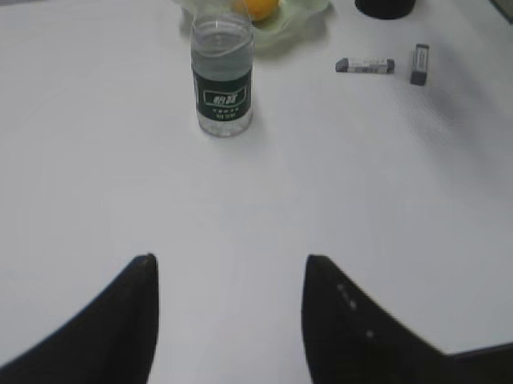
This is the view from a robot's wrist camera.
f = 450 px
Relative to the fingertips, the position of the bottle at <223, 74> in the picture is higher.
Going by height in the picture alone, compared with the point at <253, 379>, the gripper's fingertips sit higher.
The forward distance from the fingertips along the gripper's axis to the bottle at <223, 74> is 319 millimeters.
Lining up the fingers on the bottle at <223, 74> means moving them 0 millimeters left and 5 millimeters up.
